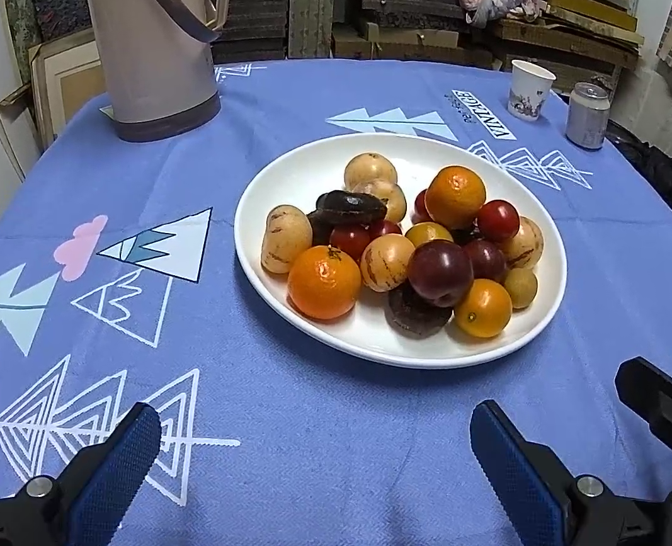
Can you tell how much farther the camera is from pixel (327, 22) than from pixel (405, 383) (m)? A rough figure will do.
1.00 m
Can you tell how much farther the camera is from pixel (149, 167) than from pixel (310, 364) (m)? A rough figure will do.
0.16 m
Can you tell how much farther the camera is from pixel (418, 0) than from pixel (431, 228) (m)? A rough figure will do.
0.88 m
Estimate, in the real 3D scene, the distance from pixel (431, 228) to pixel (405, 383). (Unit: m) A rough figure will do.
0.11 m
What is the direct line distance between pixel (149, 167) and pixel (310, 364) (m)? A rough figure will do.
0.32 m
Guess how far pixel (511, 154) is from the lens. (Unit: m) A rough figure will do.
0.44 m
